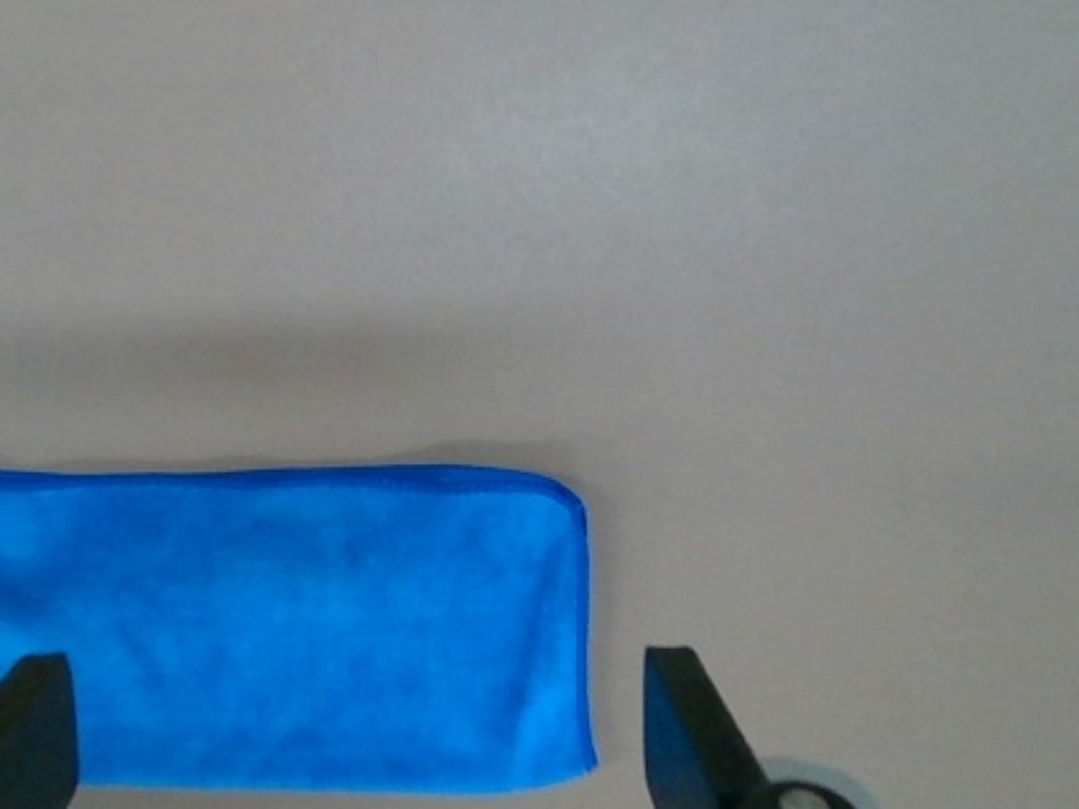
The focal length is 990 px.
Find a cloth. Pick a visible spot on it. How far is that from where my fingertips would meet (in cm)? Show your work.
Where the fingertips would meet: at (359, 669), depth ≈ 16.4 cm
Cloth: at (292, 626), depth ≈ 44.9 cm
Ahead = object depth - fingertip depth = 44.9 - 16.4 = 28.5 cm
Right of the fingertips ≈ -5.0 cm
Down from the fingertips ≈ 8.4 cm
Total distance = √(ahead² + right² + down²) = √(28.5² + (-5.0)² + 8.4²) = 30.1 cm
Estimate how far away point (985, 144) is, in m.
0.419
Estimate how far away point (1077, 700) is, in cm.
44.2
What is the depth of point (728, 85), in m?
0.421
